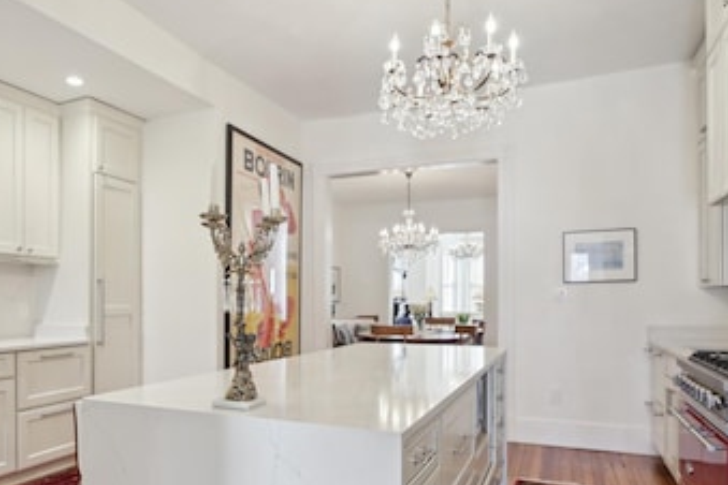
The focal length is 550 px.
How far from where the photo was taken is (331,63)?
434cm

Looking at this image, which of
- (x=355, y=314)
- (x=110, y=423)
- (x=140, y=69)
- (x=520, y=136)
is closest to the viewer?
(x=110, y=423)

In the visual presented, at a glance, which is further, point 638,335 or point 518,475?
point 638,335

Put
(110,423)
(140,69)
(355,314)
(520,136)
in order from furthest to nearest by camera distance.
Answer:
(355,314) > (520,136) > (140,69) > (110,423)

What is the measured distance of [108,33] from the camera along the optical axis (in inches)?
122

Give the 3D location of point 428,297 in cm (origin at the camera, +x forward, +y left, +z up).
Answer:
(1059, -110, -108)

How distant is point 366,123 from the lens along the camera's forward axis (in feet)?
18.1

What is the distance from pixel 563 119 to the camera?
193 inches

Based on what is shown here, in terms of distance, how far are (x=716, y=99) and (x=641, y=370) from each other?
228cm

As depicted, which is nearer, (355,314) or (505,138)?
(505,138)

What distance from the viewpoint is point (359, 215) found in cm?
1064

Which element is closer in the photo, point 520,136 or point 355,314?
point 520,136

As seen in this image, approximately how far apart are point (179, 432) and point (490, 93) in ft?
7.32

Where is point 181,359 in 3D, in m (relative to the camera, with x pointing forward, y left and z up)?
(4.10, 1.47, -0.93)

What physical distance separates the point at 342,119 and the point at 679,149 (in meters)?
2.81

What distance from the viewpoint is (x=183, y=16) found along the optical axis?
349cm

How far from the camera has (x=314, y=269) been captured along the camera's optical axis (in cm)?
560

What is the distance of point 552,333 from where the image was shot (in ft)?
15.5

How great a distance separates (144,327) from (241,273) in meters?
3.08

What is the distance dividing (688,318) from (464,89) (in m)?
2.86

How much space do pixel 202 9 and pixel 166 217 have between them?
157 cm

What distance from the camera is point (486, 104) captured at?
292cm

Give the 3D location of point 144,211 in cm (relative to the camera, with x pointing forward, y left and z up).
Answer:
(426, 180, 24)
